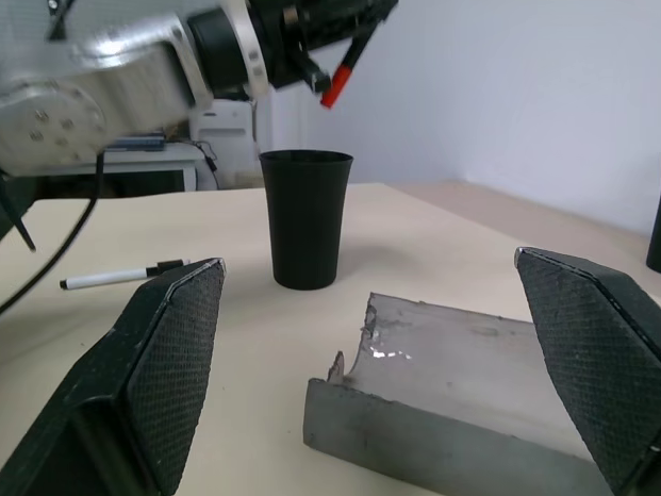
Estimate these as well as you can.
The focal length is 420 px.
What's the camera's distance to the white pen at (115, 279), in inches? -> 14.5 inches
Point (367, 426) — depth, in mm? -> 192 millimetres
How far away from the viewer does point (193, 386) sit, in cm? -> 7.8 centimetres
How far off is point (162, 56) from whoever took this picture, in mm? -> 230 millimetres
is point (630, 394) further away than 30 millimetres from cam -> yes
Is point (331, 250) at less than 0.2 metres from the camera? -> no
